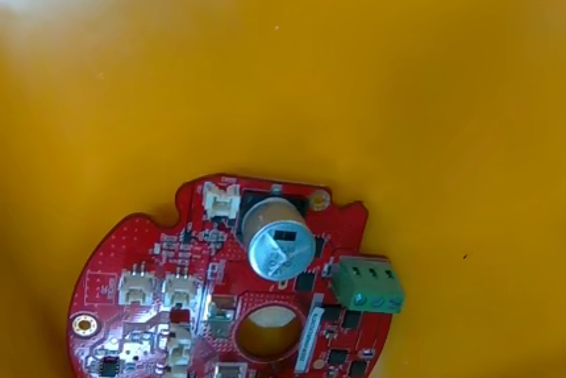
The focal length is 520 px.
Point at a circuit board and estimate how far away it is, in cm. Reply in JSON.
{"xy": [174, 315], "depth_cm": 13.7}
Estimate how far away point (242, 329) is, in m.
0.149
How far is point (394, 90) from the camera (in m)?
0.135
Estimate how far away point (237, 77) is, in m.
0.130
